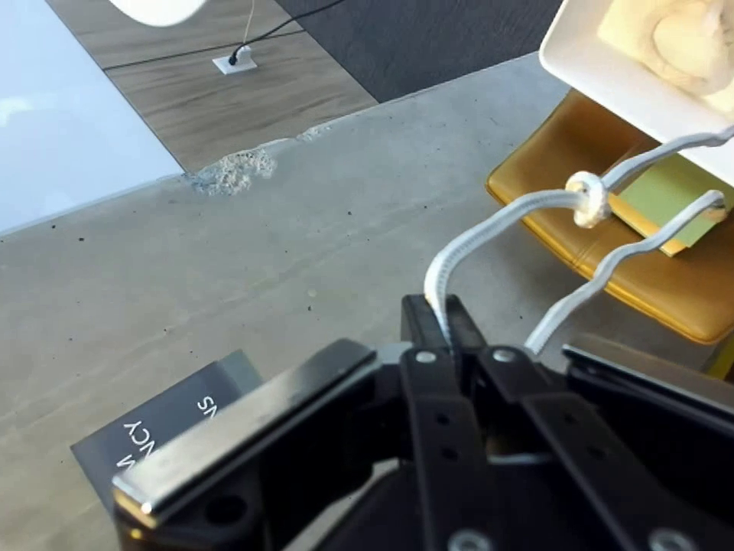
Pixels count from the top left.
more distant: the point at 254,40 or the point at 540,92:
the point at 254,40
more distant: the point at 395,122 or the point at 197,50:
the point at 197,50
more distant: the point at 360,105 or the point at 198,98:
the point at 360,105
